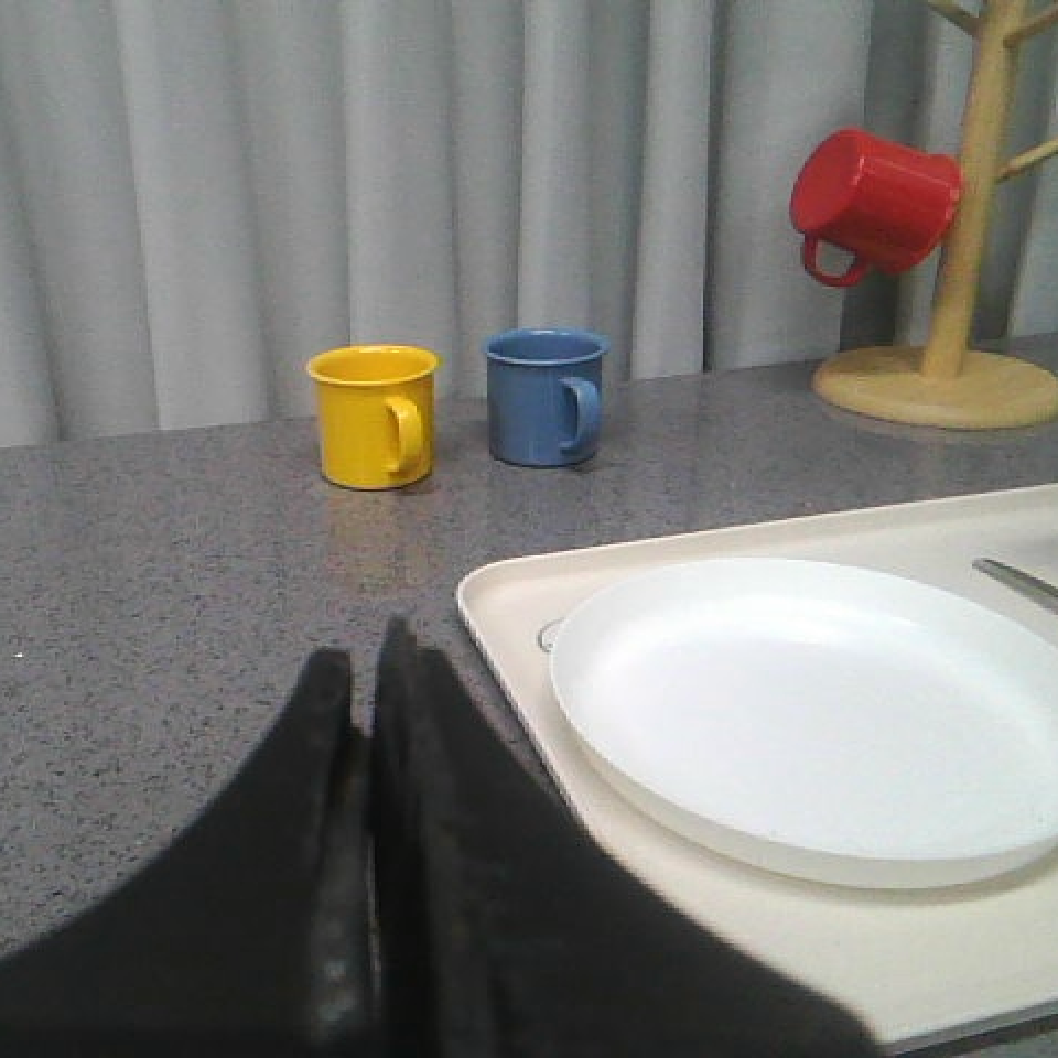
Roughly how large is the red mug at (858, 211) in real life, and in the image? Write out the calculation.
Physical span ≈ 9.7 cm
Edge pixels: (794, 192), (942, 237)
Span in pixels = sqrt((942 - 794)^2 + (237 - 192)^2) = 155 px
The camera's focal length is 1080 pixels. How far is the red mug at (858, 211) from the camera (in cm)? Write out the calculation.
Distance = focal length * physical span / span in pixels = 1080 * 9.7 / 155 = 67.6 cm
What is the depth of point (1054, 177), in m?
0.81
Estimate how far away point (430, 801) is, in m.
0.09
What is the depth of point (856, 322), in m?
0.86
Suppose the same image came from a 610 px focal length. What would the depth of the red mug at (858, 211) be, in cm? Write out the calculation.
Distance = focal length * physical span / span in pixels = 610 * 9.7 / 155 = 38.2 cm
